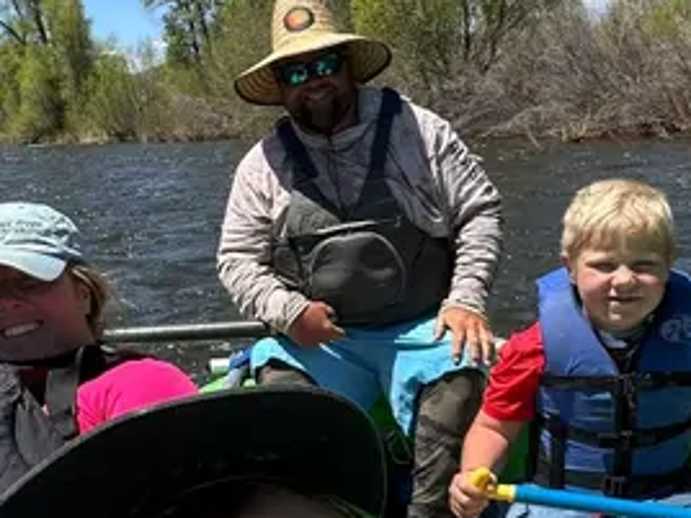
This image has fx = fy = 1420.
> Looking at this photo, what's the depth of the straw sun hat located at [305, 42]? Answer in meters.
3.00 m
> What distance is the point at [344, 246] from the camera at? Answer in meters.
3.09 m
> Which of these two is further from the camera: the point at [375, 199], the point at [60, 323]?
the point at [375, 199]
> What's the range from the camera to the point at [614, 460]? Answer in meters.
2.55 m
> How far do you reckon the straw sun hat located at [305, 42] is from the point at [614, 460]? Answer in meters.
1.11 m
> How far is the point at [375, 199] away from the point at [60, 323]? Answer in meters.
1.23 m
